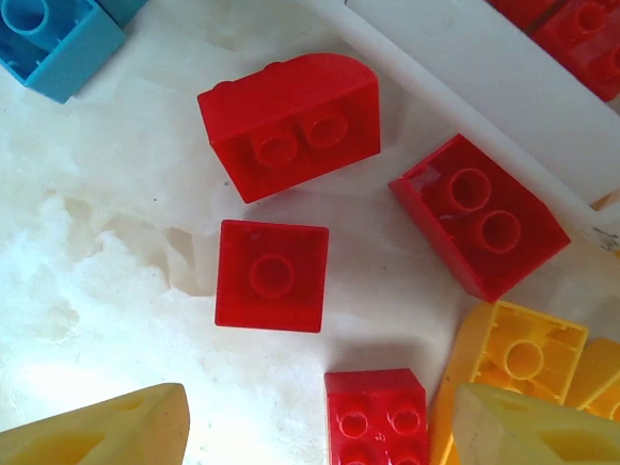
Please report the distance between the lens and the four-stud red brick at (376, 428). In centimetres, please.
13 centimetres
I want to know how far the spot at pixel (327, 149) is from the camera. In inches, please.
5 inches
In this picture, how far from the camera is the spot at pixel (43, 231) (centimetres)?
15 centimetres
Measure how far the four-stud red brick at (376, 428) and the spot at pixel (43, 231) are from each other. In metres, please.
0.13 metres
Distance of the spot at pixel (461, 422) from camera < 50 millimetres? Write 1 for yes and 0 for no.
0
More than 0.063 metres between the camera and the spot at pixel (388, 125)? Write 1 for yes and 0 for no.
1
